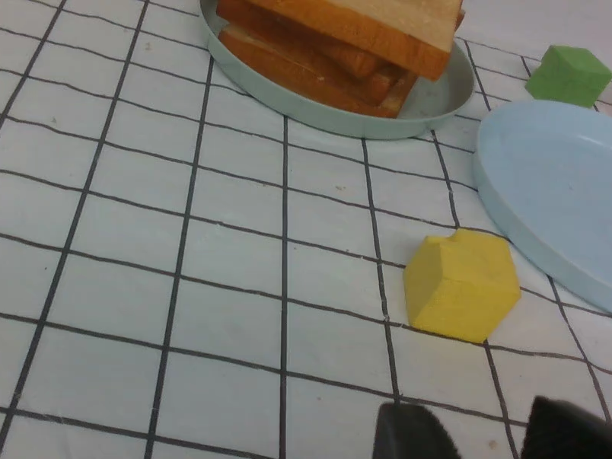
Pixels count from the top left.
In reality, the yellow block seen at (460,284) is 5.4 centimetres wide.
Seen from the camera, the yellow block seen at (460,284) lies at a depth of 29.4 centimetres.
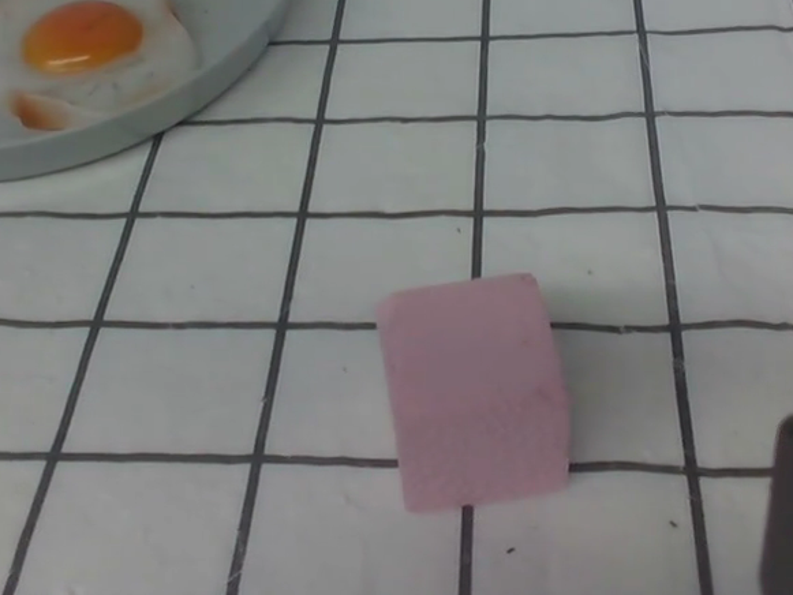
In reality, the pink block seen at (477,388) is 3.5 centimetres wide.
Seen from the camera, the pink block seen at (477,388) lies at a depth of 24.8 centimetres.
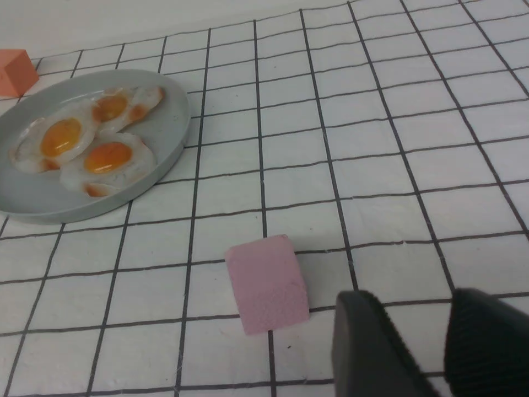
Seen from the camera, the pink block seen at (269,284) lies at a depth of 24.7 centimetres.
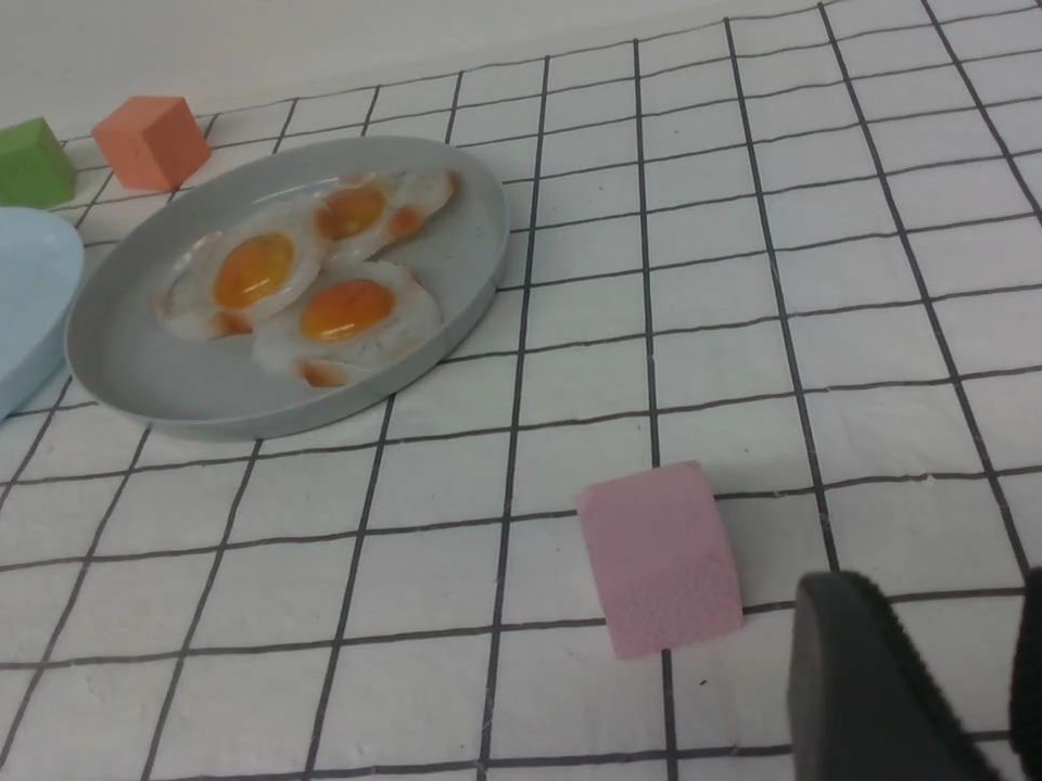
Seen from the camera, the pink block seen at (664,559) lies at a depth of 24.7 centimetres.
